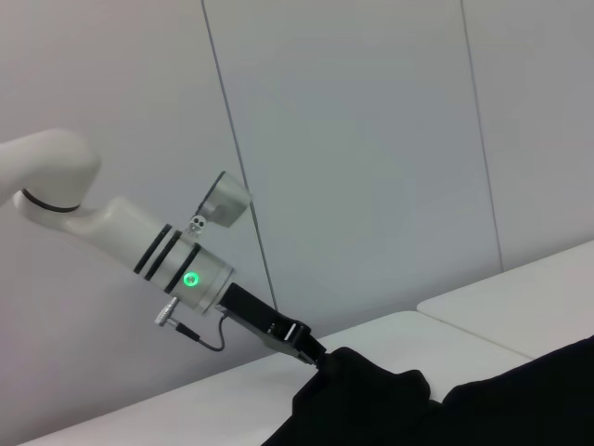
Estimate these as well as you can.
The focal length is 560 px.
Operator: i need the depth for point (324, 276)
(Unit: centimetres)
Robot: about 84.7cm
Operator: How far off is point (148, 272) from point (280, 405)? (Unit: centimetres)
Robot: about 23.0cm
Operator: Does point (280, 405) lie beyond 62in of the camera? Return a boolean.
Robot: false
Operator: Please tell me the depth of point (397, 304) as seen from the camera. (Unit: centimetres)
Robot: about 89.1cm
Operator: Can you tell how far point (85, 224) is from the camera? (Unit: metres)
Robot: about 0.503m
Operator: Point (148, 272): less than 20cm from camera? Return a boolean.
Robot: false
